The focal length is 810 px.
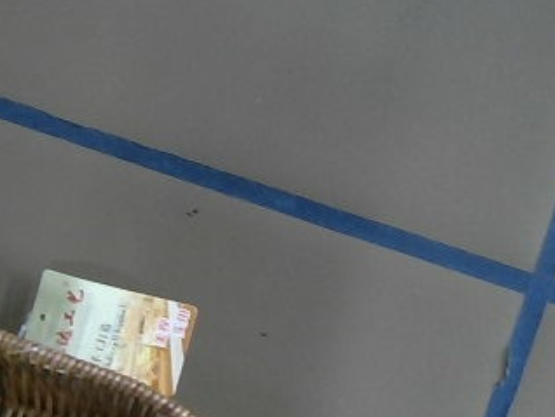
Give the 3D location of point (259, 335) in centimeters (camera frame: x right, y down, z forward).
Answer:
(-0.8, 5.8, 36.5)

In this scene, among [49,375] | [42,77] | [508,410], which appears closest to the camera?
[49,375]

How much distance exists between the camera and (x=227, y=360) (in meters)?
0.37

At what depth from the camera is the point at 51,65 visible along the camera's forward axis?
382 mm

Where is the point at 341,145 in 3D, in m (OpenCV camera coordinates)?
(0.029, -0.029, 0.368)

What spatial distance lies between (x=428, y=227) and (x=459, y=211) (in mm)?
16

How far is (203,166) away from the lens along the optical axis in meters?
0.37

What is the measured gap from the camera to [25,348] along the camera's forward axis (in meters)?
0.33

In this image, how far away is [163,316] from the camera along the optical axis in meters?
0.37

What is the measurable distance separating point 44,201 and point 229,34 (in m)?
0.12

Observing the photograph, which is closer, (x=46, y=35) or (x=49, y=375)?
(x=49, y=375)

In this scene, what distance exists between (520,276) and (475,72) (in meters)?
0.09

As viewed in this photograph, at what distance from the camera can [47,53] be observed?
38.3cm

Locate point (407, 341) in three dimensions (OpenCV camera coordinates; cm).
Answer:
(5.8, 5.9, 35.9)

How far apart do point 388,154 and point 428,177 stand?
0.068 feet

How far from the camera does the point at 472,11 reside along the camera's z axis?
14.42 inches

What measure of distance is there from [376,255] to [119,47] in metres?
0.15

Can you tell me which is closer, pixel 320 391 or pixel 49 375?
pixel 49 375

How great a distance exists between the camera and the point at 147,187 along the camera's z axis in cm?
37.4

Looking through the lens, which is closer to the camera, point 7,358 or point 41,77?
point 7,358

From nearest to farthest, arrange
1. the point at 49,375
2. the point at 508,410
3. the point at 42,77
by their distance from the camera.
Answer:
the point at 49,375 < the point at 508,410 < the point at 42,77

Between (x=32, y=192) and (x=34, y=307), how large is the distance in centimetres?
5.4

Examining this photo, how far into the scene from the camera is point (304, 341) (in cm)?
36.3
